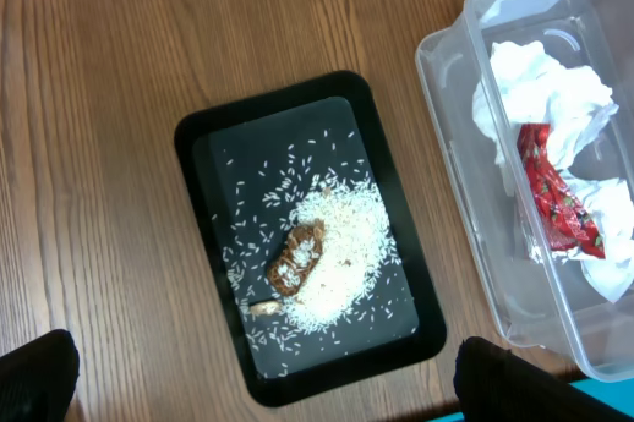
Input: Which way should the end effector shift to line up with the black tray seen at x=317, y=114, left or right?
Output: right
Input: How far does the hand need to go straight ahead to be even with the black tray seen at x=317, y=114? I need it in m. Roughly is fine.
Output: 0.33 m
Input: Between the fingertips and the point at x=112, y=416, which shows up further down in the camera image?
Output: the point at x=112, y=416
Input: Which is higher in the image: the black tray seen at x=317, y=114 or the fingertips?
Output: the black tray seen at x=317, y=114
